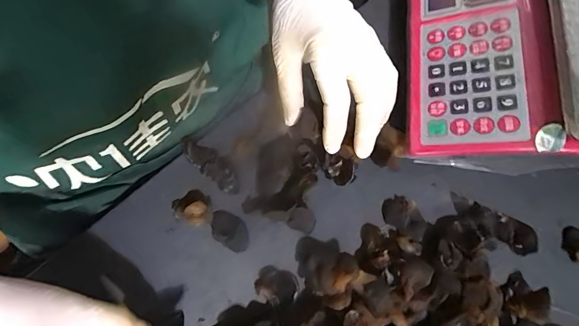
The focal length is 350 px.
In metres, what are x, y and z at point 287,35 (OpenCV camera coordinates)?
(-0.002, -0.098, 0.266)

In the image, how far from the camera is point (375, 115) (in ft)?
0.873

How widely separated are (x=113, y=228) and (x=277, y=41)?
0.695ft

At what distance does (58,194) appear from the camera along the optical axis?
0.330 meters

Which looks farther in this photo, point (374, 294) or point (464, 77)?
point (464, 77)

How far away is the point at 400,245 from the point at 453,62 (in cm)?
16.6

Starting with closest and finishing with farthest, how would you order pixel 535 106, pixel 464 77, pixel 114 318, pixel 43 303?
pixel 43 303
pixel 114 318
pixel 535 106
pixel 464 77

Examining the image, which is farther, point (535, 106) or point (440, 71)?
point (440, 71)

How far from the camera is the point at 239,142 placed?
0.317 m

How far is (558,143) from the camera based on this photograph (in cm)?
24.8

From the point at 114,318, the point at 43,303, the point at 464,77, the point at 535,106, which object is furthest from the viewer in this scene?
the point at 464,77

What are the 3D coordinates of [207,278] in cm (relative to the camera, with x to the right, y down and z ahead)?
(-7.1, 10.0, 30.2)

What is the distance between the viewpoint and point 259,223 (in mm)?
312

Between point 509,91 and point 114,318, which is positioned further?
point 509,91

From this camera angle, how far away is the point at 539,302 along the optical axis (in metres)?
0.278

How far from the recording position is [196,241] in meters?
0.310

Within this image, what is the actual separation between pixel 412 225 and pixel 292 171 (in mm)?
120

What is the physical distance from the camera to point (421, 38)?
0.322 metres

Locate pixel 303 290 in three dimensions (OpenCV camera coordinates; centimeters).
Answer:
(1.2, 10.8, 29.9)

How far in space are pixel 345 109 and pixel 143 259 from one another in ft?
0.699

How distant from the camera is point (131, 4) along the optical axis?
0.164m

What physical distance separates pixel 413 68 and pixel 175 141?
0.739 feet

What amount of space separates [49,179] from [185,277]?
0.459ft
